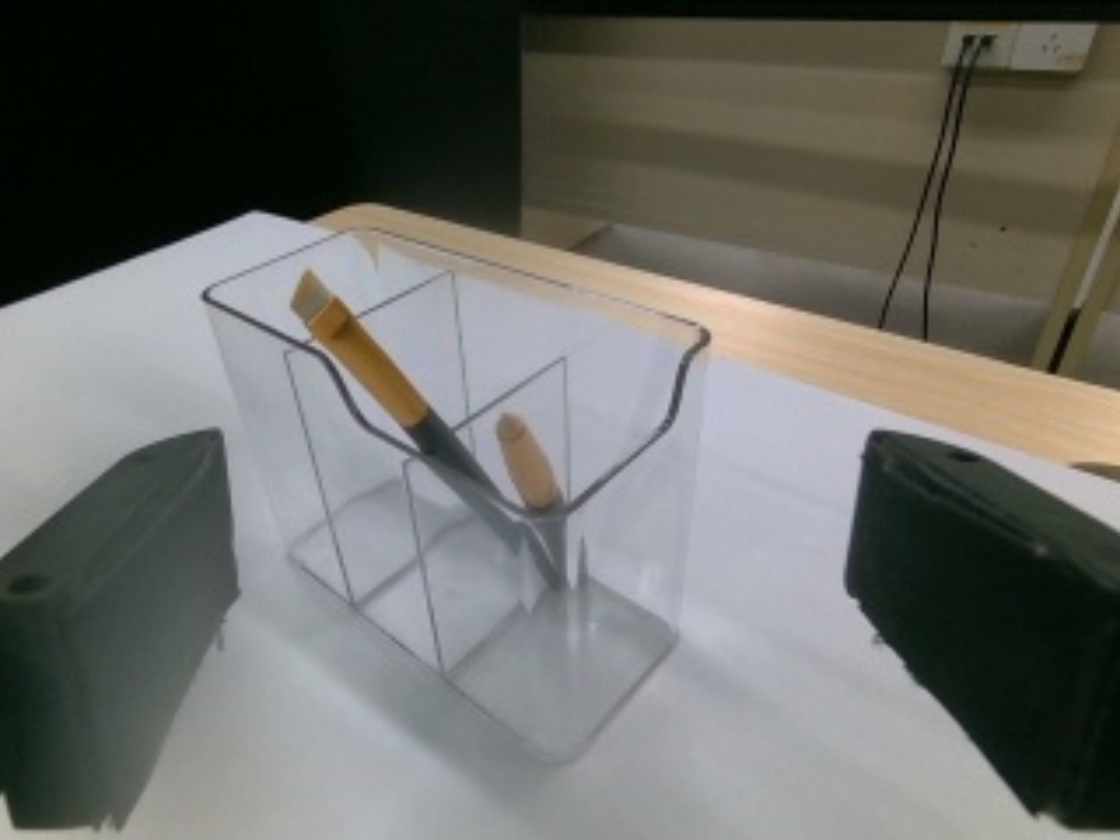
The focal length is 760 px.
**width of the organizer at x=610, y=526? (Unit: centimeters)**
12.8

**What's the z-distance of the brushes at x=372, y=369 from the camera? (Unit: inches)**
5.4

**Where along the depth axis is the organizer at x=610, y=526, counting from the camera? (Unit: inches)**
6.3

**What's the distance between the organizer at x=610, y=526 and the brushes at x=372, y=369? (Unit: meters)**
0.060

